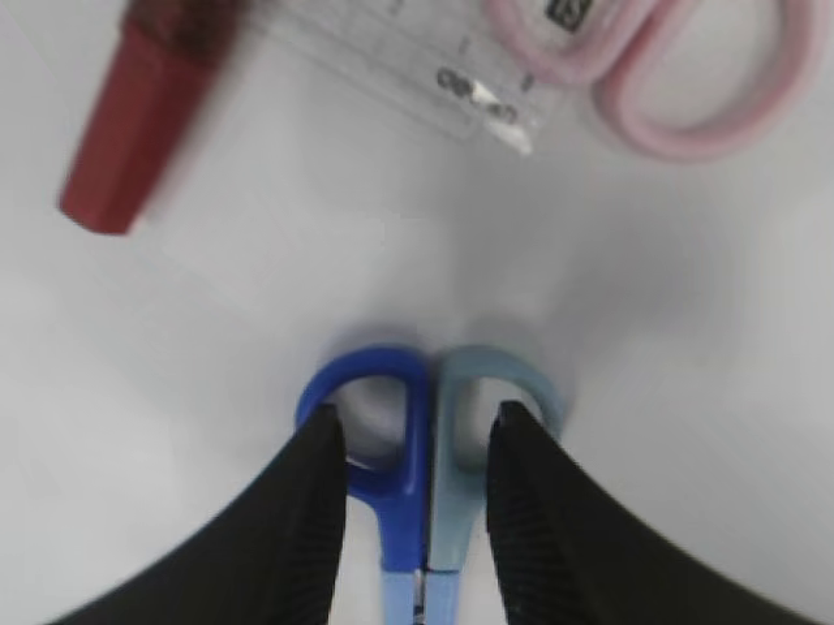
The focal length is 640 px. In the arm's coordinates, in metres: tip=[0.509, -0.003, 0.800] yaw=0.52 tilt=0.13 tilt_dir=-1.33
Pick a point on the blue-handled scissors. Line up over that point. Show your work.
Blue-handled scissors: at (420, 444)
Where the gripper would land: (413, 411)
Offset right in the image ≈ 0.001 m
Offset up in the image ≈ -0.008 m
Image right, in the arm's axes = (cos(yaw), sin(yaw)) = (cos(0.52), sin(0.52)) = (0.868, 0.497)
Image up, in the arm's axes = (-sin(yaw), cos(yaw)) = (-0.497, 0.868)
Move = offset right · image right + offset up · image up = 0.001 · (0.868, 0.497) + (-0.008) · (-0.497, 0.868) = (0.005, -0.006) m
Target = tip + move = (0.509, -0.003) + (0.005, -0.006) = (0.514, -0.009) m
Length of the move = √(0.005² + (-0.006)²) = 0.008 m
Lined up to begin with (within 0.02 m)? 0.008 < 0.02, so yes
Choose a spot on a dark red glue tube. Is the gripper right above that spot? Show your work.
Dark red glue tube: at (137, 117)
Where the gripper would land: (413, 411)
Offset right in the image ≈ -0.040 m
Offset up in the image ≈ 0.056 m
Image right, in the arm's axes = (cos(yaw), sin(yaw)) = (cos(0.52), sin(0.52)) = (0.868, 0.497)
Image up, in the arm's axes = (-sin(yaw), cos(yaw)) = (-0.497, 0.868)
Move = offset right · image right + offset up · image up = -0.040 · (0.868, 0.497) + 0.056 · (-0.497, 0.868) = (-0.063, 0.029) m
Target = tip + move = (0.509, -0.003) + (-0.063, 0.029) = (0.446, 0.026) m
Length of the move = √((-0.063)² + 0.029²) = 0.069 m
Lined up (within 0.02 m)? 0.069 ≥ 0.02, so no
